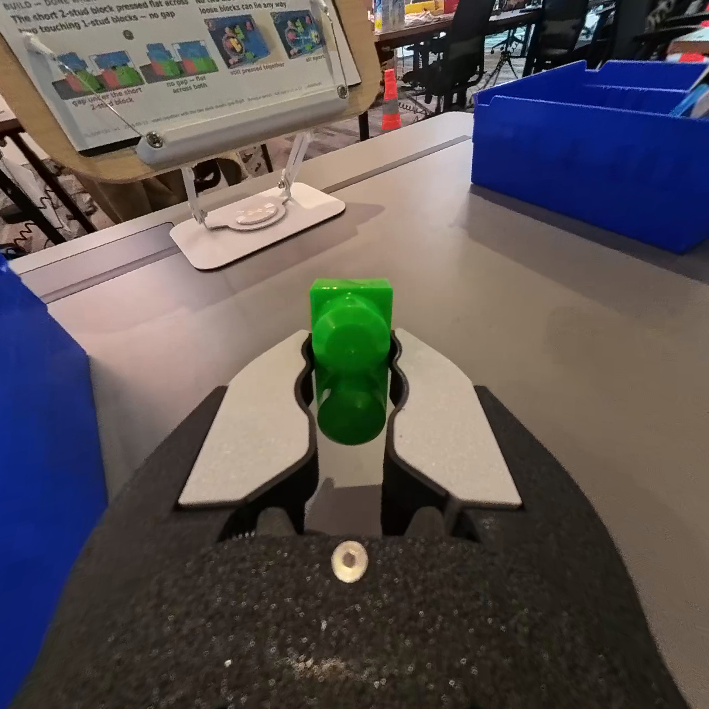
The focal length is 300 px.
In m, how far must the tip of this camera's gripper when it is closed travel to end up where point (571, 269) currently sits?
0.27

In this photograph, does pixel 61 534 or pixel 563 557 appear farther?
pixel 61 534

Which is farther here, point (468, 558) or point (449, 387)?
point (449, 387)

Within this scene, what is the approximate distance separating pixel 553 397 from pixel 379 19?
3.01m

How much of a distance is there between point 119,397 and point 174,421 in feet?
0.21

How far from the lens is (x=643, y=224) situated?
0.29 metres

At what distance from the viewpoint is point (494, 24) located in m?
2.40

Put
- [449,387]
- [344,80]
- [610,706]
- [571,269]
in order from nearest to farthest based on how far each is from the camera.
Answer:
[610,706] < [449,387] < [571,269] < [344,80]

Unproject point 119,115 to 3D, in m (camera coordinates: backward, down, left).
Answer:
(-0.244, -0.197, 0.193)

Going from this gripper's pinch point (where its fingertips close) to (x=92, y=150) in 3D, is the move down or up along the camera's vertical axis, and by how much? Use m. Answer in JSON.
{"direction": "up", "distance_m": 0.156}

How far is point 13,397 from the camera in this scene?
0.487 feet

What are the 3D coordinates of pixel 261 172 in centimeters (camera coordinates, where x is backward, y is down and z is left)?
(-210.6, -129.0, 65.5)

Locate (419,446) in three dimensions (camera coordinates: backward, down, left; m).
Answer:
(-0.073, 0.023, -0.016)

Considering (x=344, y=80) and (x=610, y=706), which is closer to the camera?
(x=610, y=706)

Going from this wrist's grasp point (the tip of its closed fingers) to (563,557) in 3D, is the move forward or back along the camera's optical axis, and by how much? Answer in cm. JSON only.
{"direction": "back", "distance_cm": 9.0}

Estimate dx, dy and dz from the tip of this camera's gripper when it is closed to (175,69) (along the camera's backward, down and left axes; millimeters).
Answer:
(-113, -235, 153)

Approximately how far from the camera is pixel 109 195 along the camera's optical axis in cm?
118.4

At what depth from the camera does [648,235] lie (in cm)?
29.2

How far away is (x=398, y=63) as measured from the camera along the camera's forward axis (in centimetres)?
422.2

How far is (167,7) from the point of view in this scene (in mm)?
247

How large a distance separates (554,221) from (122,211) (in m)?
1.55

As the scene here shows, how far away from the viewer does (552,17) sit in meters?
2.48

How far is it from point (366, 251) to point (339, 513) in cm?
27.9

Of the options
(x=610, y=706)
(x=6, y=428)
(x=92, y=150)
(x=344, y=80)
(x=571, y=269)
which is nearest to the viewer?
(x=610, y=706)

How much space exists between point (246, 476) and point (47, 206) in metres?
2.77

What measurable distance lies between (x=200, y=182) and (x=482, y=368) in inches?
69.44

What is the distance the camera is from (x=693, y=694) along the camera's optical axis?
0.11 meters
